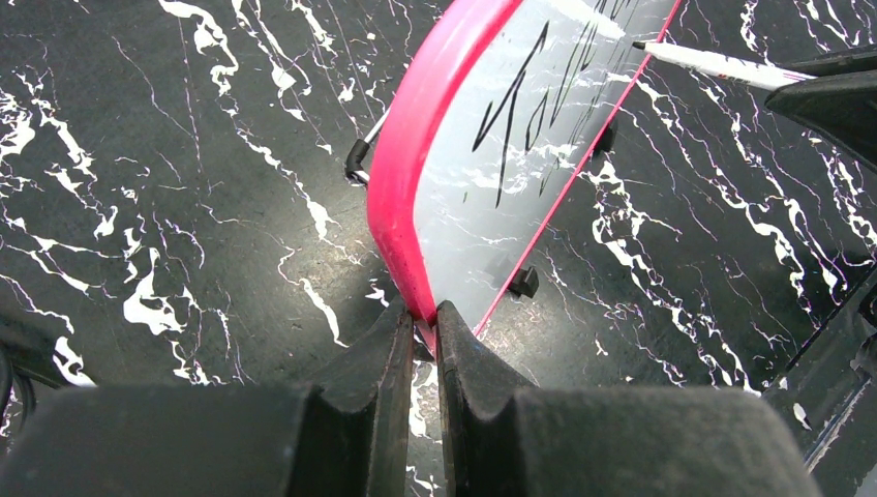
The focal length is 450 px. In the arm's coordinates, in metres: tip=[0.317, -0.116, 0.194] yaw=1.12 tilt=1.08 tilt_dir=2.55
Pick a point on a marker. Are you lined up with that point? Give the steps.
Marker: pixel (762, 77)
Going straight down, the gripper lands at: (362, 322)
Error right in the image ~ 0.176 m
Error up in the image ~ 0.118 m
Image right, in the arm's axes = (cos(yaw), sin(yaw)) = (cos(1.12), sin(1.12)) = (0.436, 0.900)
Image up, in the arm's axes = (-sin(yaw), cos(yaw)) = (-0.900, 0.436)
Move = error right * image right + error up * image up = 0.176 * (0.436, 0.900) + 0.118 * (-0.900, 0.436) = (-0.029, 0.210) m
Goal = tip + move = (0.317, -0.116) + (-0.029, 0.210) = (0.288, 0.094) m
Length of the move = sqrt((-0.029)**2 + 0.210**2) = 0.212 m
Lined up (within 0.02 m)? 0.212 >= 0.02, so no
